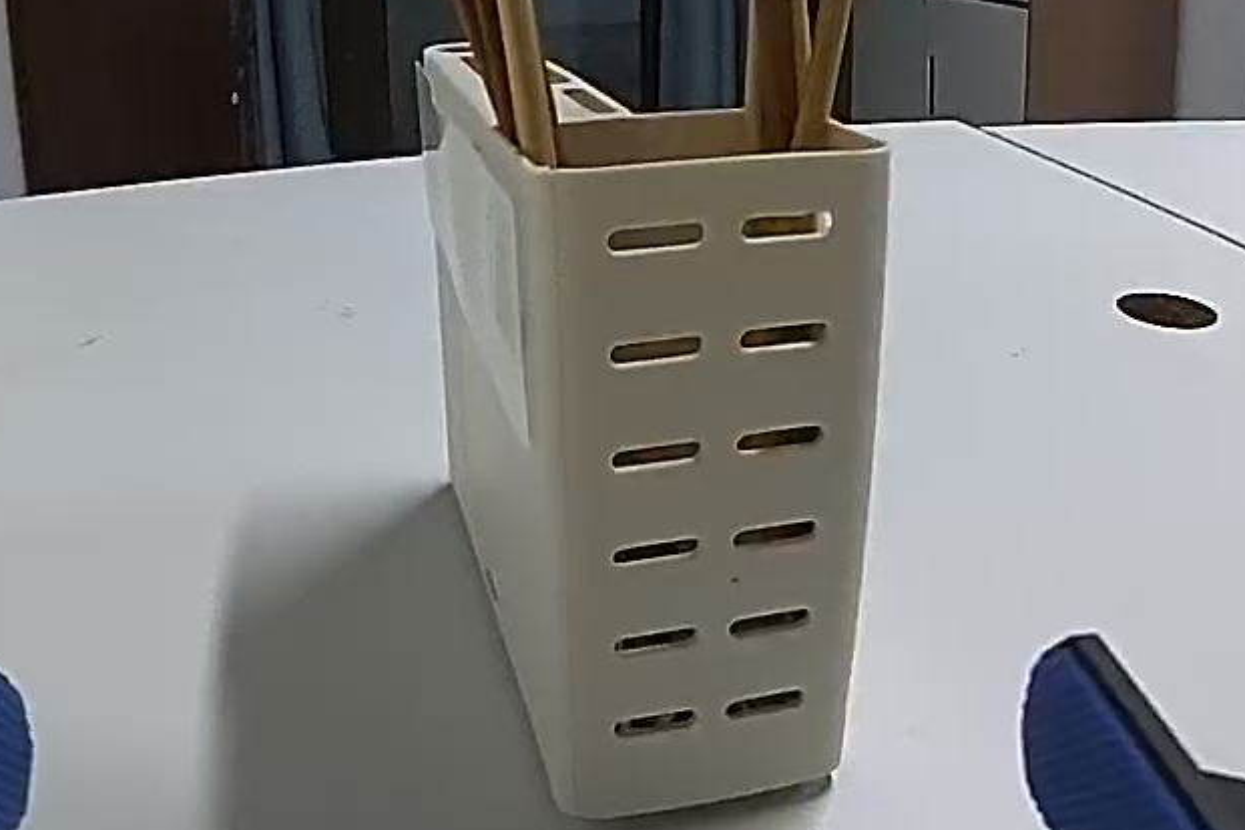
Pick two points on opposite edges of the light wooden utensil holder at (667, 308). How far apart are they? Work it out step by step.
Actual size ≈ 16.2 cm
Opposite edges: (654, 115), (654, 810)
Size in pixels = 810 − 115 = 695 px
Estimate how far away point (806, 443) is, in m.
0.253
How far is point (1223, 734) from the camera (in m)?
0.297
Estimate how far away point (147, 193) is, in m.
0.902
